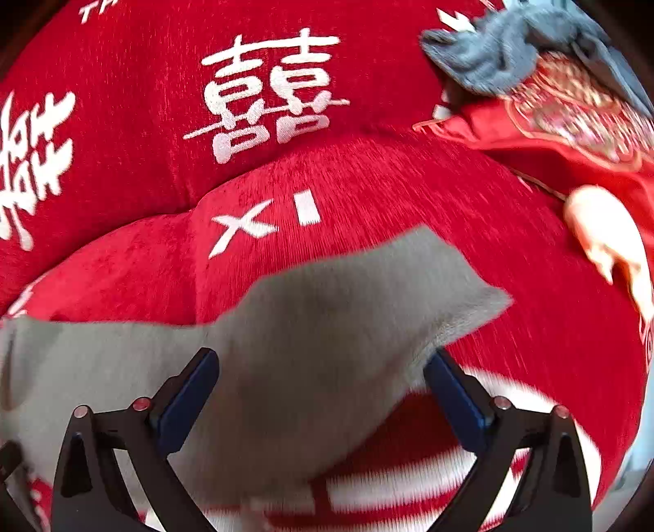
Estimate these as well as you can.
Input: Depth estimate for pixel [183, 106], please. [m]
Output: 0.186
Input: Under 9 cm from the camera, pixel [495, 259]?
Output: Nope
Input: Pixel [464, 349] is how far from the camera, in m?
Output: 0.105
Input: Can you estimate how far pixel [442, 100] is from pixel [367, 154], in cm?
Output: 19.7
